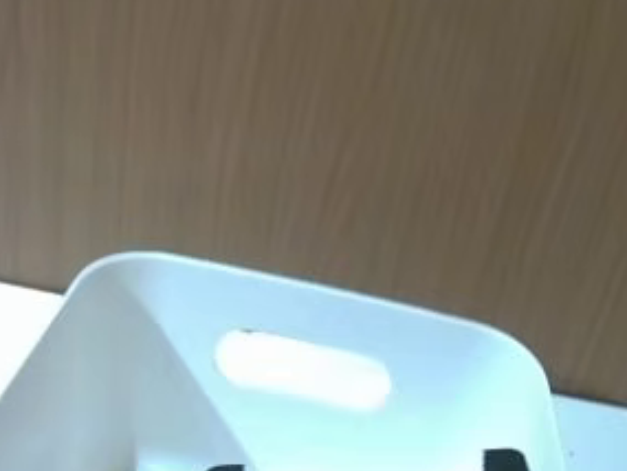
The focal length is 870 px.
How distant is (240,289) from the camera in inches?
14.73

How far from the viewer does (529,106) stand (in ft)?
1.438

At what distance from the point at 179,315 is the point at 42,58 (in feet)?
0.550

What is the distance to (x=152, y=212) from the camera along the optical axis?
0.495 m

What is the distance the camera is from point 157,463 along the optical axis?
418mm

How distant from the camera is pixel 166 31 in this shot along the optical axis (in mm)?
439

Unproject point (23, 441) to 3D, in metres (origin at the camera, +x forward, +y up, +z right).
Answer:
(0.307, -0.072, -0.101)

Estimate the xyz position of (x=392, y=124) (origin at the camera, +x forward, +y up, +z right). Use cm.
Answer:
(45.2, 5.8, 4.2)

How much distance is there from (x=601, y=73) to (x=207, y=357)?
0.775 feet

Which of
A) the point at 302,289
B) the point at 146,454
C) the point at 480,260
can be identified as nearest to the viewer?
the point at 302,289

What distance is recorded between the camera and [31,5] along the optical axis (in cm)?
44.0

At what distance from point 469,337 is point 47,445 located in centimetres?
17.5

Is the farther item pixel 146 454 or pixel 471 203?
pixel 471 203

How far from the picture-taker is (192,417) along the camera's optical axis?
40.7cm

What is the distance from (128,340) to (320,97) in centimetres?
15.9

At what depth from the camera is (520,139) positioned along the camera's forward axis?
17.65 inches

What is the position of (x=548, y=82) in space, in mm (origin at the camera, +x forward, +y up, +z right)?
(430, 77, 119)

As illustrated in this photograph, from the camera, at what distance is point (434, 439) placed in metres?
0.391

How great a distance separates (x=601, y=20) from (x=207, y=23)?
19.4cm

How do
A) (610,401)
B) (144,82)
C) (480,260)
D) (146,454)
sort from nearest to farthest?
(146,454) → (144,82) → (480,260) → (610,401)

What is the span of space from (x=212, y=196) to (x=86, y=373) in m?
0.153

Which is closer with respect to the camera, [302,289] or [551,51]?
[302,289]
